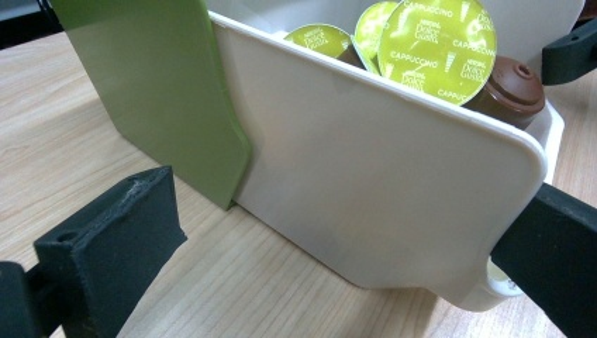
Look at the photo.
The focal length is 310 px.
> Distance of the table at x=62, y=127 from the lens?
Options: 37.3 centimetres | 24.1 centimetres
24.1 centimetres
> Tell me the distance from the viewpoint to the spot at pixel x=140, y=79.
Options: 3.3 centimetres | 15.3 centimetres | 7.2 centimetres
15.3 centimetres
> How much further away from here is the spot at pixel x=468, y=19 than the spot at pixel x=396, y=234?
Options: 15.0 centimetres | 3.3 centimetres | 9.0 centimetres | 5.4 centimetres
3.3 centimetres
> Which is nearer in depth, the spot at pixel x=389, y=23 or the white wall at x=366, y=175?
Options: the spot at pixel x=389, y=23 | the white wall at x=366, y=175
the white wall at x=366, y=175
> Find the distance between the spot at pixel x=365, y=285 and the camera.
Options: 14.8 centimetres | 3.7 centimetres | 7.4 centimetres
14.8 centimetres
